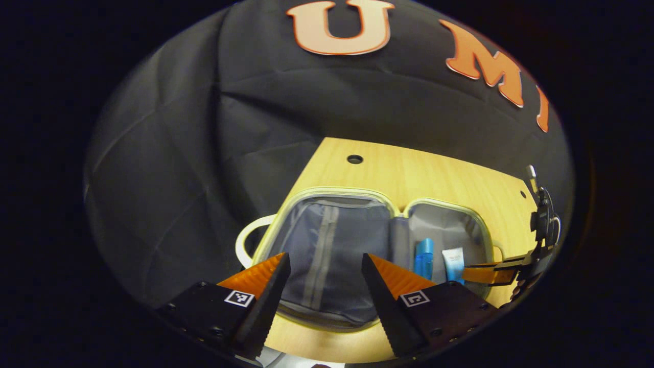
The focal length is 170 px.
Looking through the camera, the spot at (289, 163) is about 75 cm away.
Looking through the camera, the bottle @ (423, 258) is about 28 cm away.
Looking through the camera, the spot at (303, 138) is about 68 cm away.
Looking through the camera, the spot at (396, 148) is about 67 cm away.
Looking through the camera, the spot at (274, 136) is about 66 cm away.
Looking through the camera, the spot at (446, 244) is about 31 cm away.
